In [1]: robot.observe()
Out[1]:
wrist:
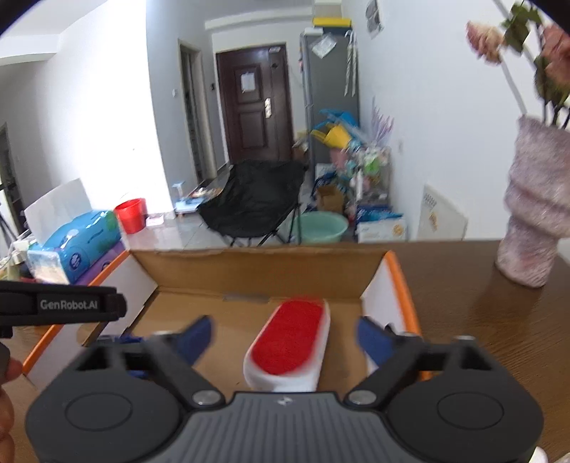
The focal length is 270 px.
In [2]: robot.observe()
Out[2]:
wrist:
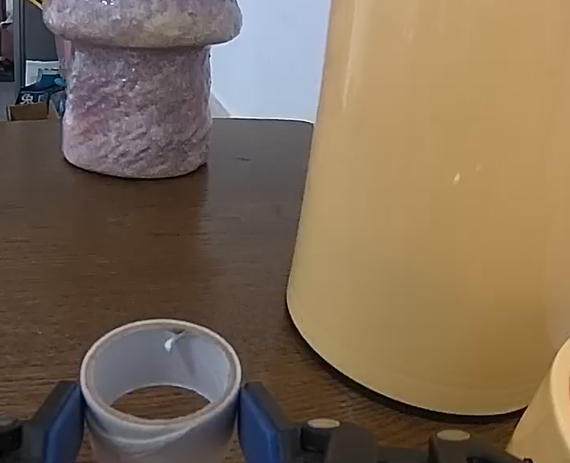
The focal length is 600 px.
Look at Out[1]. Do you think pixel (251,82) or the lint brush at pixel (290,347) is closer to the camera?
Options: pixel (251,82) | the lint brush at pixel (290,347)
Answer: the lint brush at pixel (290,347)
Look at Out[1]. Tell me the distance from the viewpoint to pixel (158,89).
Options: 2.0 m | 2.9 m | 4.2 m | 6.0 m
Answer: 2.0 m
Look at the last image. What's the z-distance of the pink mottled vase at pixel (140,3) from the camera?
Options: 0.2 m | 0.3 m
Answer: 0.3 m
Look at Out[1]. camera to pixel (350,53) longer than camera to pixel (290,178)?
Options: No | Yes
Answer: Yes
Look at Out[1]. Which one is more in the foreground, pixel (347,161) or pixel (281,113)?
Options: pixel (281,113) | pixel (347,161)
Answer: pixel (347,161)
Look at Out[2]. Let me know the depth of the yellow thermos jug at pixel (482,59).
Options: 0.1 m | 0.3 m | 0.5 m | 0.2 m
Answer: 0.2 m
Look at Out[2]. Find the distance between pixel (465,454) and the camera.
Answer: 0.1 m
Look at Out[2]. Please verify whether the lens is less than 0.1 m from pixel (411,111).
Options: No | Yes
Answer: No
